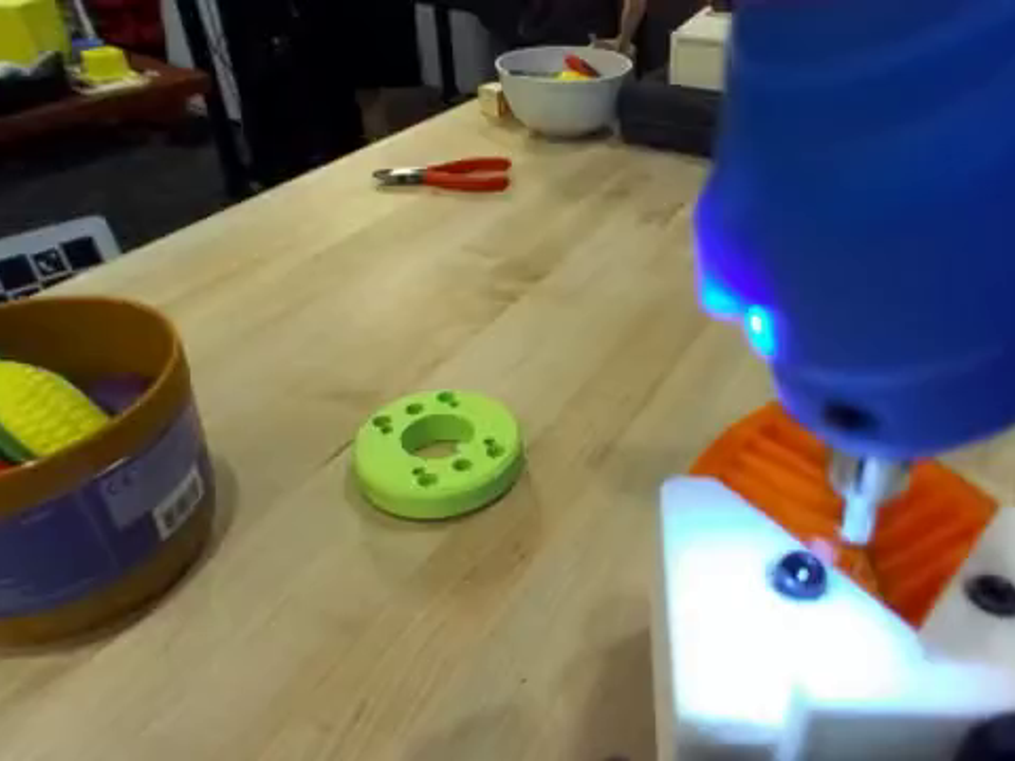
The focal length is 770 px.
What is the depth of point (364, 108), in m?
2.21
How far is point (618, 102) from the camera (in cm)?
84.5
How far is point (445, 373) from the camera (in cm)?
49.5
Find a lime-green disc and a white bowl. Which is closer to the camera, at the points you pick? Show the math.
Lime-green disc: at (426, 485), depth ≈ 38.9 cm
White bowl: at (567, 108), depth ≈ 82.8 cm
Compare the depths: 38.9 < 82.8
Closer: lime-green disc
